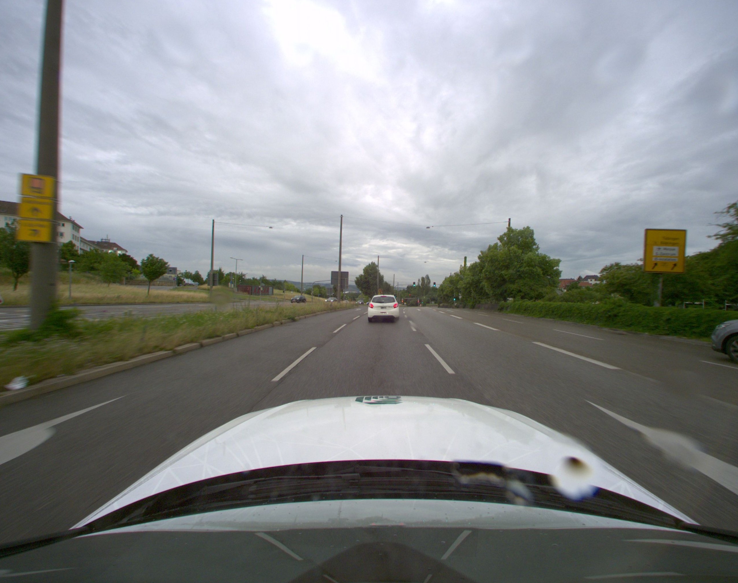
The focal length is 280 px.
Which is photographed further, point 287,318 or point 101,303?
point 101,303

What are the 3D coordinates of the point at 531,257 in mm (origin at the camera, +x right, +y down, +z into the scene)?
(16007, -3361, 27084)

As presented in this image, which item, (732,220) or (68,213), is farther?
(732,220)

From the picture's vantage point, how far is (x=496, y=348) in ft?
23.8

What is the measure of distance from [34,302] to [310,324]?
23.2 meters

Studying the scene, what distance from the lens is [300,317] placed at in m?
17.2

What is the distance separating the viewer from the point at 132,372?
18.3ft

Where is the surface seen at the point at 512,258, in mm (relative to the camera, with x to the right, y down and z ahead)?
(15442, -3522, 29574)

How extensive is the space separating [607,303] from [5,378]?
830 inches

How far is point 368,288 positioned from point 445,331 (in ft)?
176

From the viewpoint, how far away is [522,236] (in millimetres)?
30460

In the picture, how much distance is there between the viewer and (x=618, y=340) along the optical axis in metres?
9.26

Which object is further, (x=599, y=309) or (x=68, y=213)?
(x=599, y=309)

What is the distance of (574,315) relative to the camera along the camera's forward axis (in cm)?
1703

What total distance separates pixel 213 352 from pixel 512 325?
12.6 m

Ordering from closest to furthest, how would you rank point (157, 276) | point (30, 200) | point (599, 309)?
point (30, 200)
point (599, 309)
point (157, 276)

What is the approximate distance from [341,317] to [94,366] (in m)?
12.3

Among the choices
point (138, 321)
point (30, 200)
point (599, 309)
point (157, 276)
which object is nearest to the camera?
point (30, 200)

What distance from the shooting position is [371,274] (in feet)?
208

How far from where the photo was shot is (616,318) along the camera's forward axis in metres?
13.7

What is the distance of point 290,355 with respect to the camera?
6.72m

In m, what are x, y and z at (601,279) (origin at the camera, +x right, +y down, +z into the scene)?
(13.82, -0.72, 16.29)

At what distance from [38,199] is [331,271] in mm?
31194
